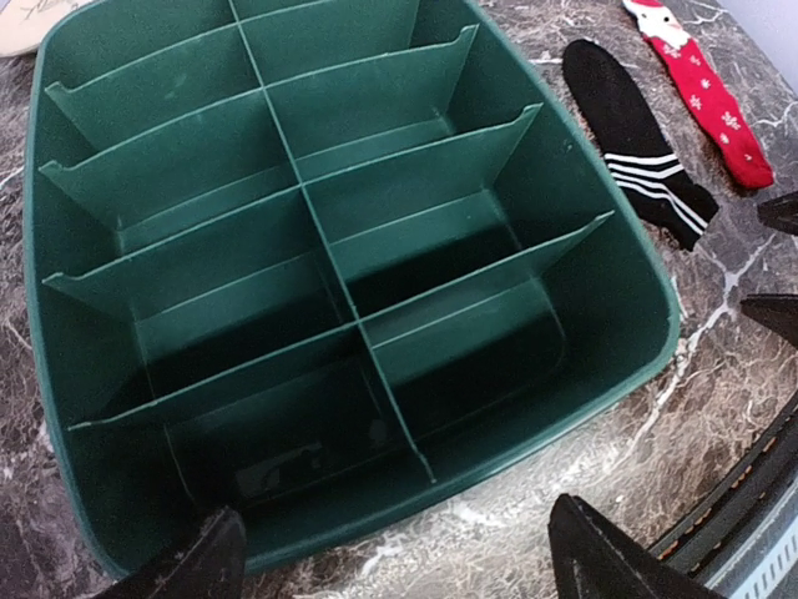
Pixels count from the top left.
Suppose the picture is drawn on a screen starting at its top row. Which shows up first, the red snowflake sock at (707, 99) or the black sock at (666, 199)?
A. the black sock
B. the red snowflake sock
B
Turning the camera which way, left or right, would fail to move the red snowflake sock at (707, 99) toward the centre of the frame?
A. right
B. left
B
